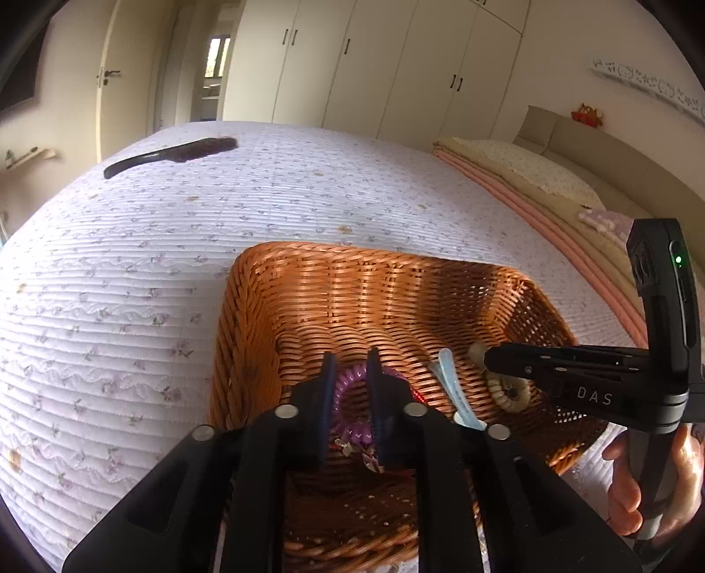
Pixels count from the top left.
Query: Judge whether the surface at column 166, row 345 lies more than 30 cm away from the camera.
Result: No.
Query: Judge whether the surface at column 184, row 341 lies more than 40 cm away from the camera.
Result: No.
Query: Judge whether the surface at column 521, row 430 lies more than 7.4 cm away from the camera.
Result: Yes.
Query: Judge whether the surface at column 572, row 211 lies more than 32 cm away from the camera.
Result: Yes.
